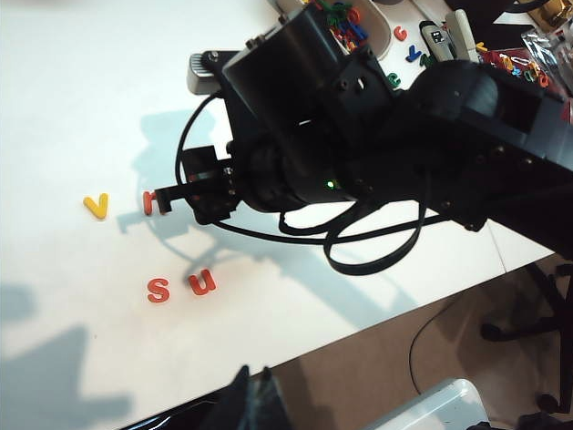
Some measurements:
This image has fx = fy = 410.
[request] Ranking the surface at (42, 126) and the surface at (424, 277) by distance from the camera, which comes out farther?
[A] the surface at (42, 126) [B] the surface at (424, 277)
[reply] B
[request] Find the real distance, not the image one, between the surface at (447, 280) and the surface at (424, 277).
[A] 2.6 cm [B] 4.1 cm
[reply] B
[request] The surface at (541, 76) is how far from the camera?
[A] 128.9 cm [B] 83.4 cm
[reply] B
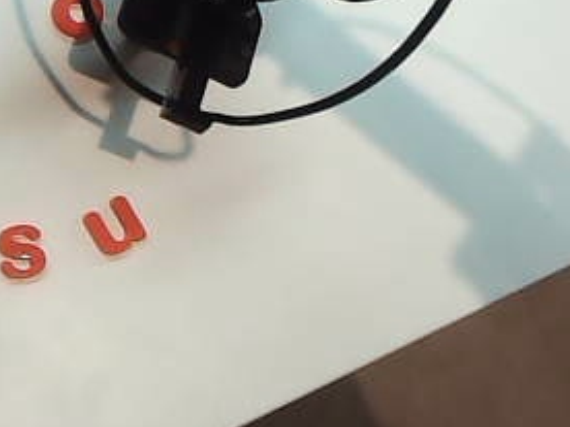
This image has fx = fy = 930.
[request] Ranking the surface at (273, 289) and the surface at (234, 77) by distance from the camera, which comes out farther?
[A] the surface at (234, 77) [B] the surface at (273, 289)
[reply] B
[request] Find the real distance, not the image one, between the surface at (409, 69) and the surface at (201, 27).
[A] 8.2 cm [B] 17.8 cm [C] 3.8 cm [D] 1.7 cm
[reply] B
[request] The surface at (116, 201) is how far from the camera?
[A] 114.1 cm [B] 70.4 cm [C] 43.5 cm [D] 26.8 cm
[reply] C
